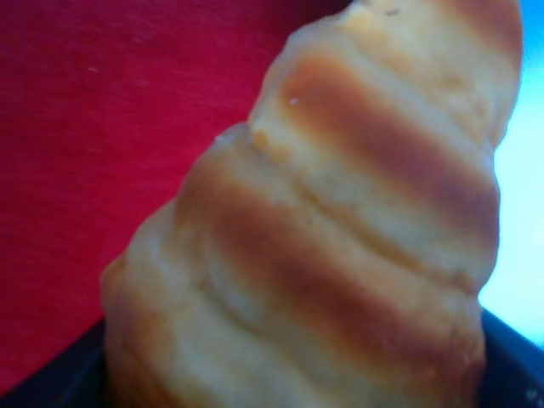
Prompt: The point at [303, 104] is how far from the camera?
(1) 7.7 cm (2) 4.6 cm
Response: (1)

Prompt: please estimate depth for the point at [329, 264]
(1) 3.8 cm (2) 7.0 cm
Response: (2)

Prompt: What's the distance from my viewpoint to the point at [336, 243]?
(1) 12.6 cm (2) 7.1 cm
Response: (2)

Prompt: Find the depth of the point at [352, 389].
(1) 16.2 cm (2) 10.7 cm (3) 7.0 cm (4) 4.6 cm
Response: (3)

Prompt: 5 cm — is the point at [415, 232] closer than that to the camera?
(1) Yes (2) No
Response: (2)

